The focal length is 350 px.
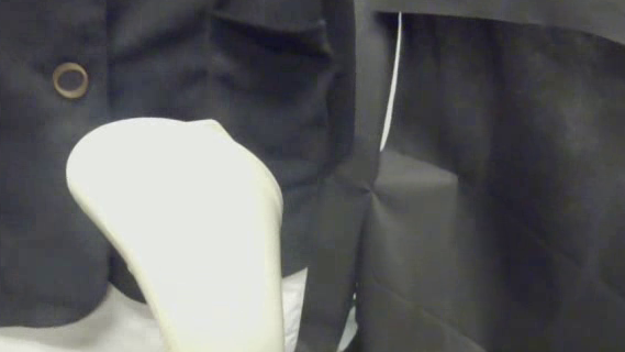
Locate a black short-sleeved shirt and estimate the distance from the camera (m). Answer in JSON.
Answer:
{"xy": [120, 46], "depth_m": 0.180}

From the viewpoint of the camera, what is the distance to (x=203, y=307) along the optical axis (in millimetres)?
103

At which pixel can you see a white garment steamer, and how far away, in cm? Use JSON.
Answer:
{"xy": [197, 266], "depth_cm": 10.8}

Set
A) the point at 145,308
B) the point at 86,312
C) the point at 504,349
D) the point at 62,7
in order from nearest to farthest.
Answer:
1. the point at 62,7
2. the point at 86,312
3. the point at 145,308
4. the point at 504,349

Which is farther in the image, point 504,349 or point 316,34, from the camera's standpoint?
point 504,349

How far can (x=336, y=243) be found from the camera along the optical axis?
874 millimetres

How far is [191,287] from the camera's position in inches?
4.14

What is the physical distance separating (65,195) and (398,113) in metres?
0.765

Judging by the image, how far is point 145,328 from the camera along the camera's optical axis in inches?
8.76

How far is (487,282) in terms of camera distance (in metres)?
0.653

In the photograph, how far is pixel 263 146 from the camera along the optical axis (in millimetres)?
236

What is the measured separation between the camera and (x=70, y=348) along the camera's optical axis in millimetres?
193

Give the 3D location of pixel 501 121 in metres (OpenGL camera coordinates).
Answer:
(0.361, 0.129, -0.592)

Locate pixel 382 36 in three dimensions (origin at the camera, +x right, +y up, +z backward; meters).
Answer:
(0.178, 0.375, -0.760)

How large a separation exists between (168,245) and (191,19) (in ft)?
0.562

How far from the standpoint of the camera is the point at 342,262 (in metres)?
0.900

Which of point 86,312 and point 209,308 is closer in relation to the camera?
point 209,308

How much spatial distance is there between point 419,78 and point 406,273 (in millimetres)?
514

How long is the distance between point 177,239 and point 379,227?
0.784m
